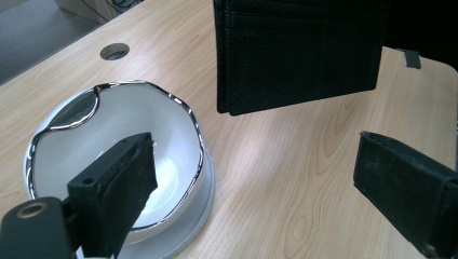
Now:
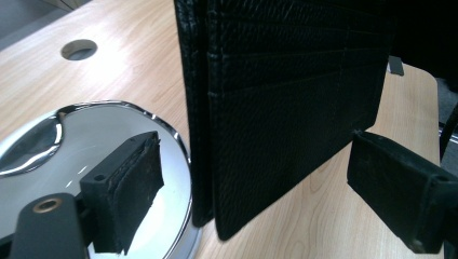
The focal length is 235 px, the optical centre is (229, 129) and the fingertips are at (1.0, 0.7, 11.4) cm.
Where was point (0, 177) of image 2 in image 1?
[53, 131]
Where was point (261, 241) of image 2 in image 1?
[267, 213]
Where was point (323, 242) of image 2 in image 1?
[326, 218]
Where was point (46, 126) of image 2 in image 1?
[88, 97]
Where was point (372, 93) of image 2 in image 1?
[366, 65]
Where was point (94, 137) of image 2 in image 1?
[124, 114]
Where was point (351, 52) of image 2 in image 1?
[334, 23]
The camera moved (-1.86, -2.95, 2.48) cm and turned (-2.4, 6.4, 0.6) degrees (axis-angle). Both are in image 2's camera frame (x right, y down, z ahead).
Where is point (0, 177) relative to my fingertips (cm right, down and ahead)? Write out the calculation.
Match in image 1: (53, 131)
Lens distortion: small
Without the rotation = (53, 131) rotated by (2.4, -6.4, -0.6) degrees = (8, 123)
Shift in y = 123 − 177 = -54 px
Pixels from centre = 123 − 129 = -6 px
Depth = (focal length × move down − pixels from centre × move ahead) / shift = (235 × (-2.95) − (-6) × 2.48) / (-54) = (-693.25 − (-14.88)) / (-54) = -678.37 / (-54) = 12.6 cm
Right of the camera = (x − centre x) × depth / focal length = (0 − 229) × 12.6 / 235 = -12.3 cm
Down from the camera = (y − centre y) × depth / focal length = (177 − 129) × 12.6 / 235 = 2.6 cm
From the fingertips = (right, down, depth) − fingertips = (-12.3, 2.6, 12.6) − (1.0, 0.7, 11.4) = (-13.3, 1.9, 1.2) cm
Between the fingers? no
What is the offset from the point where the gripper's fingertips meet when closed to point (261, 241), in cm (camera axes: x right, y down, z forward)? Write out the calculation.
Match in image 1: (267, 213)
Lens distortion: small
Without the rotation = (267, 213) rotated by (2.4, -6.4, -0.6) degrees = (241, 201)
Shift in y = 201 − 241 = -40 px
Pixels from centre = 201 − 129 = 72 px
Depth = (focal length × move down − pixels from centre × move ahead) / shift = (235 × (-2.95) − 72 × 2.48) / (-40) = (-693.25 − 178.56) / (-40) = -871.81 / (-40) = 21.8 cm
Right of the camera = (x − centre x) × depth / focal length = (261 − 229) × 21.8 / 235 = 3.0 cm
Down from the camera = (y − centre y) × depth / focal length = (241 − 129) × 21.8 / 235 = 10.4 cm
From the fingertips = (right, down, depth) − fingertips = (3.0, 10.4, 21.8) − (1.0, 0.7, 11.4) = (2.0, 9.7, 10.4) cm
Between the fingers? no
